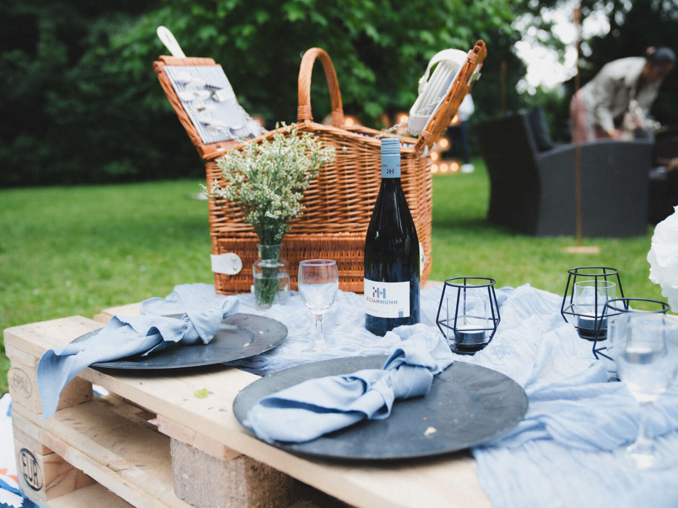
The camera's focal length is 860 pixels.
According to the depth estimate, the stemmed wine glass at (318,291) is 1.26 meters from the camera.
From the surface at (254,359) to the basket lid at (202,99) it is 0.60 meters.
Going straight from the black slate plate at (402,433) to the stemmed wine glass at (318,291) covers 0.33 meters.
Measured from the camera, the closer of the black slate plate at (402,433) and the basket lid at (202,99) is the black slate plate.
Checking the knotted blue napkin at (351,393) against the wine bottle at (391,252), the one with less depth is the knotted blue napkin.
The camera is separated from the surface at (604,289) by 1.26 meters.
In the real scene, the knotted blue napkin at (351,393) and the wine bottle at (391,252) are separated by 0.35 meters, point to point.
